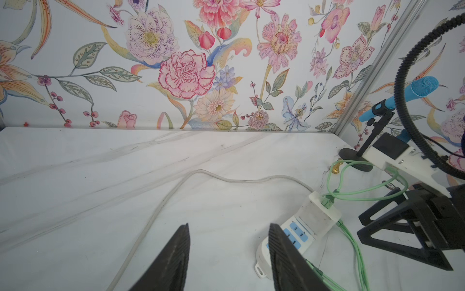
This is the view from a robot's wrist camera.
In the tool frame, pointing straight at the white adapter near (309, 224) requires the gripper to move down.
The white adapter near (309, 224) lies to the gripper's right.
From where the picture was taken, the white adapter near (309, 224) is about 29.9 cm away.
